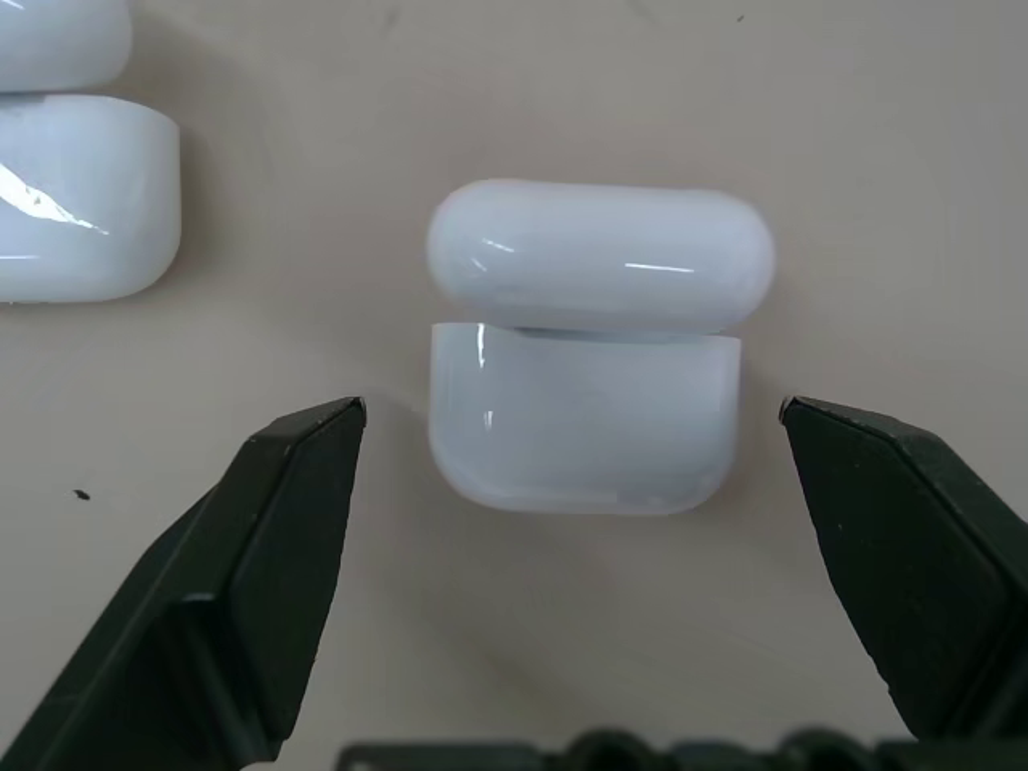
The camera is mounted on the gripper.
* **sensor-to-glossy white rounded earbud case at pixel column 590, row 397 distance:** 0.09 metres
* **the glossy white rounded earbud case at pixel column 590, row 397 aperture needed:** 0.05 metres
